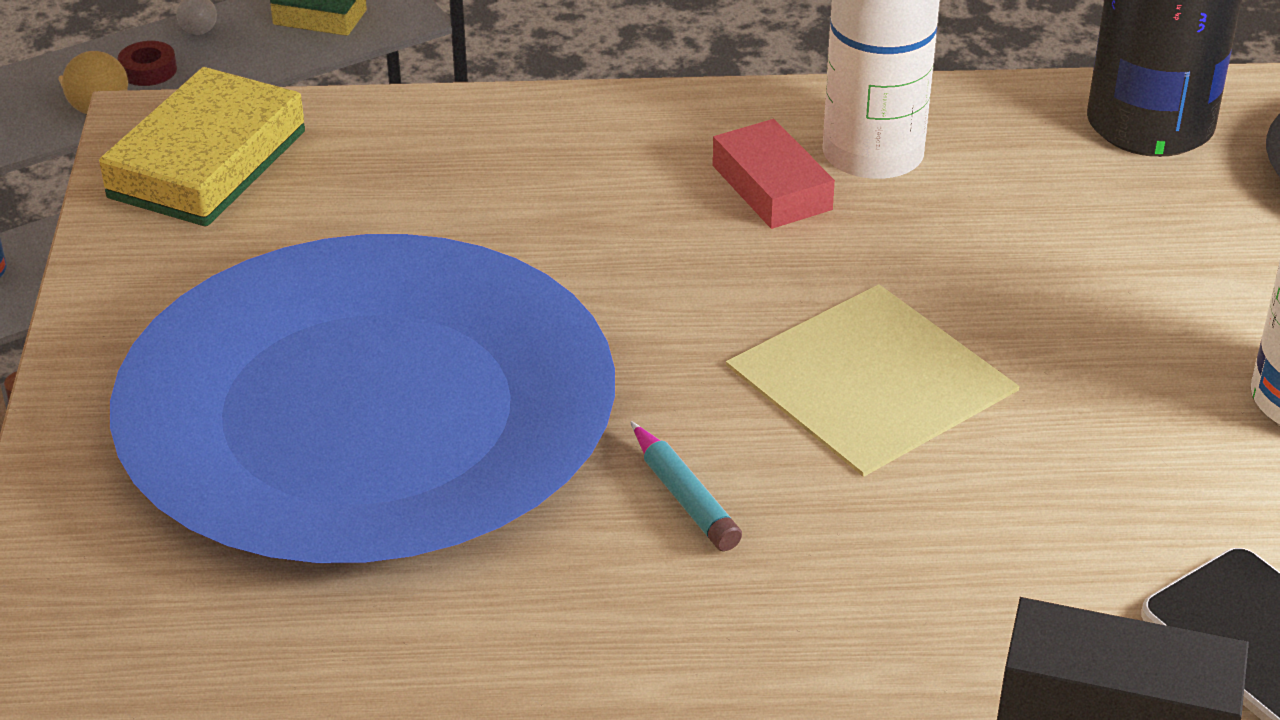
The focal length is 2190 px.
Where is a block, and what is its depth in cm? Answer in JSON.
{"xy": [773, 173], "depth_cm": 124.5}
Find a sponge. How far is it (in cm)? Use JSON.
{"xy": [203, 146], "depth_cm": 125.4}
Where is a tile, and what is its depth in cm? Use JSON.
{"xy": [871, 378], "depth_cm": 113.5}
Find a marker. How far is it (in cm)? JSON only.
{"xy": [688, 491], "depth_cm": 105.5}
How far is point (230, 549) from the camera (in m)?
1.044
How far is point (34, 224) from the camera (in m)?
2.448
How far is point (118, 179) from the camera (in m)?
1.248
